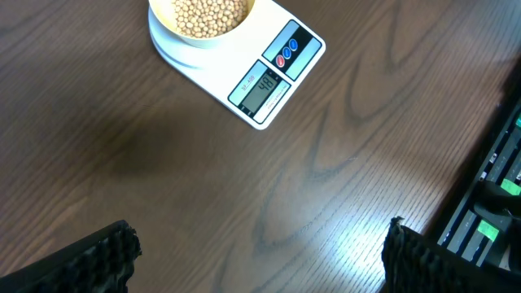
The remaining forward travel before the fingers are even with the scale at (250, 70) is 28.0 cm.
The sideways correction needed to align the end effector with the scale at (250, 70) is 1.7 cm left.
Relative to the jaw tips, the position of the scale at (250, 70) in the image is higher.
